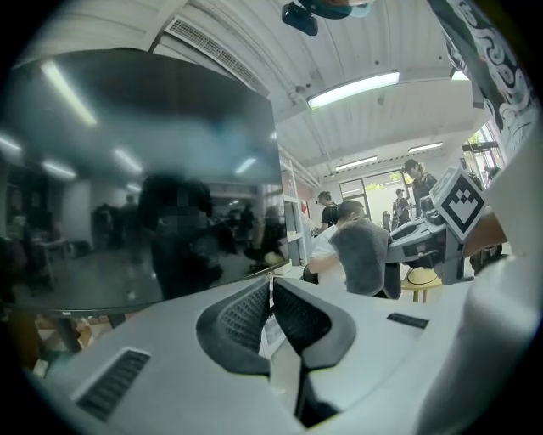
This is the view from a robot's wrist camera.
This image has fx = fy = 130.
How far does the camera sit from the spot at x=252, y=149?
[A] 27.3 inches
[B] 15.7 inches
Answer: [B]
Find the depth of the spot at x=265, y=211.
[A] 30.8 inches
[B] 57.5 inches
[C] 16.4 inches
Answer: [C]
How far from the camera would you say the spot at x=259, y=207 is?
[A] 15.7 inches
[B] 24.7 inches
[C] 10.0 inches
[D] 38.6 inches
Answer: [A]
